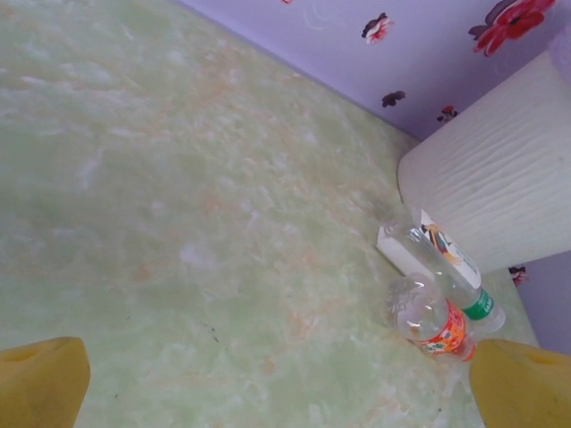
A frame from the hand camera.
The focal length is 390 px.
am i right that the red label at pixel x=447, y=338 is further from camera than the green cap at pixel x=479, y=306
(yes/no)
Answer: No
